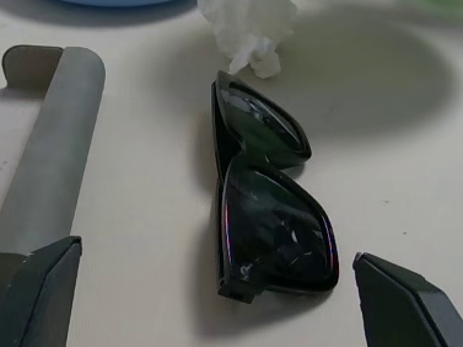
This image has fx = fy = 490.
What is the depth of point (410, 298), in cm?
9.7
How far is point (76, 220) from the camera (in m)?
0.206
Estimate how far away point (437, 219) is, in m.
0.218
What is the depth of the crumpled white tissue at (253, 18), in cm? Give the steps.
True span ≈ 5.2 cm
Edges: (215, 36), (292, 0)
Apparent span = √((292 − 215)² + (36 − 0)²) = 85 px
Depth = focal length × true span ÷ apparent span = 490 × 5.2 ÷ 85 = 30.0 cm
